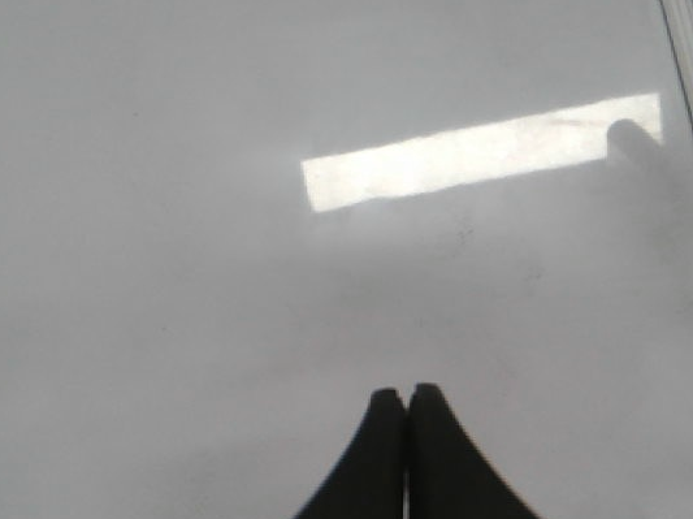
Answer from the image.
Q: How should I move — left/right, up/down — so the gripper aims at the board at (247, 120)? A rough figure will do.
A: 58 mm left, then 37 mm up
Q: Robot, how far forward along the tool axis is the board at (247, 120) from your fingertips? A rough figure will do.
A: 140 mm
